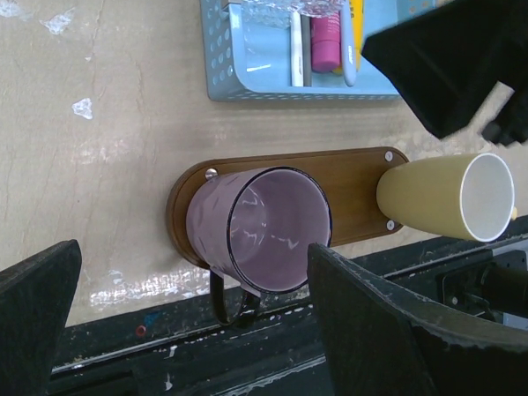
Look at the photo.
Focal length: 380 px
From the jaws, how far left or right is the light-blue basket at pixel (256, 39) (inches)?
2.1 in to the right
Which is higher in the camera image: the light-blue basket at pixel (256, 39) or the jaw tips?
the light-blue basket at pixel (256, 39)
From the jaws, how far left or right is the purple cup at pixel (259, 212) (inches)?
2.0 in to the right
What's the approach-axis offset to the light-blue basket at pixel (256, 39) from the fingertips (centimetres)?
28.4 cm
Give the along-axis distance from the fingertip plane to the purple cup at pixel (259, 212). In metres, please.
0.133 m
